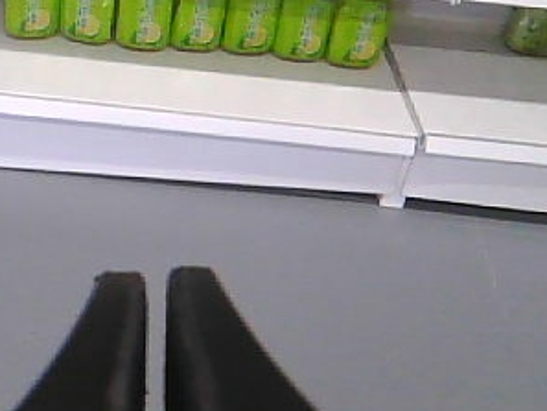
Please tell me whether the point at [540, 30] or the point at [21, 96] is farther from the camera. Format: JSON
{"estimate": "point at [540, 30]"}
I want to know how far the point at [128, 225] is from the camera. Use m. Format: JSON
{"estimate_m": 1.54}
Give me the depth of the point at [407, 231]. Use m. Format: JSON
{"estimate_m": 1.67}
What is the direct line distance between the point at [21, 96] and the point at [308, 373]? Use m. Format: JSON
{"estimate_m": 0.64}
Please estimate how far the point at [80, 222] lies from the point at [128, 225]. Use m. Format: JSON
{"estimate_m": 0.08}
Which is the more faraway one, the point at [308, 373] or the point at [523, 244]? Format: JSON
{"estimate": "point at [523, 244]"}
Looking at this photo, what's the depth of the point at [80, 222]? Use m. Format: JSON
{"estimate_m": 1.52}
